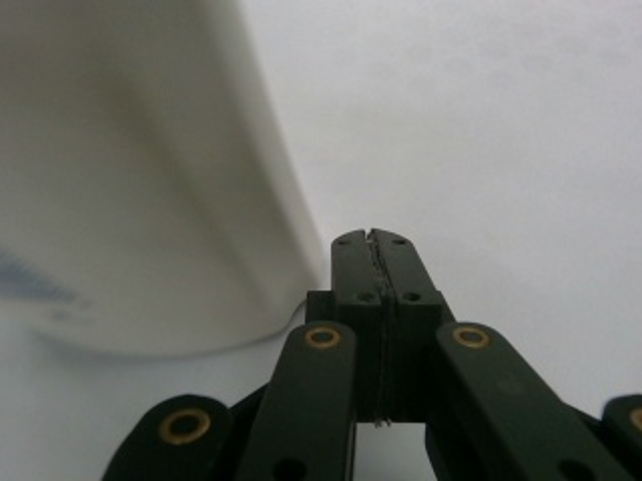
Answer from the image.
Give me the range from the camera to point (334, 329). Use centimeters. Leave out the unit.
7.5
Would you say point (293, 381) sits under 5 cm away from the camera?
No
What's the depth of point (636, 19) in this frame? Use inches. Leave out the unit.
7.0
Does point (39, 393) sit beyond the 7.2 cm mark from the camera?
Yes
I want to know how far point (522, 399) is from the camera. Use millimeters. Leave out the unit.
57
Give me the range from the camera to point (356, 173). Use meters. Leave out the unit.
0.154
